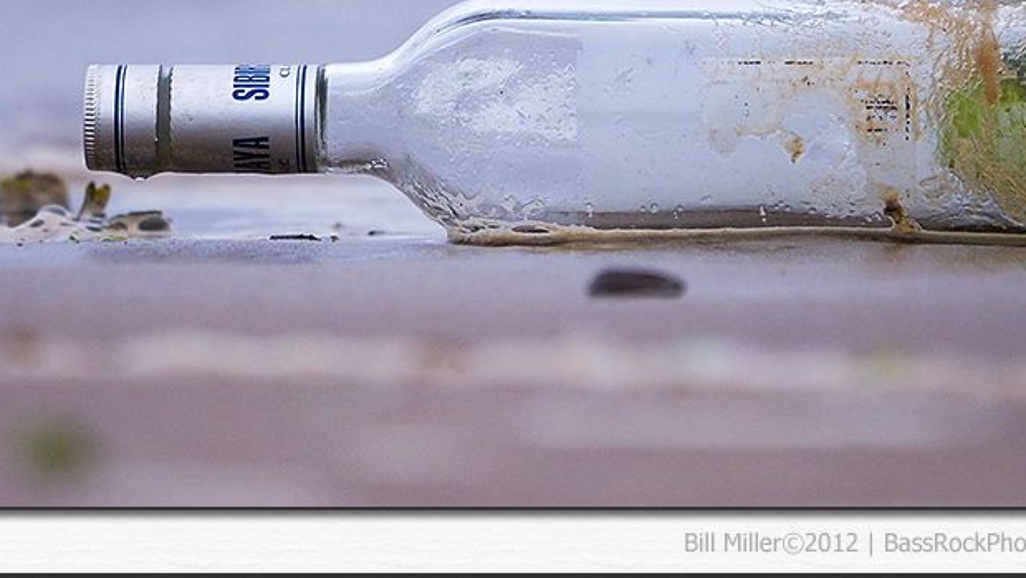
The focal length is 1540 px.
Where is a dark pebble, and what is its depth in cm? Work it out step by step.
Location: (636, 284)
Edge pixels: (591, 282), (685, 285)
Size in the image = sqrt((685 - 591)^2 + (285 - 282)^2) = 94 px
Physical size: about 2.5 cm
Distance = focal length * physical size / size in the image = 1540 * 2.5 / 94 = 41.0 cm
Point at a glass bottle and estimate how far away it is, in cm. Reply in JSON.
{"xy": [647, 116], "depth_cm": 45.2}
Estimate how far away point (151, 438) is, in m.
0.350
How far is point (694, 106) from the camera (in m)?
0.452
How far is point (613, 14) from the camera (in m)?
0.462
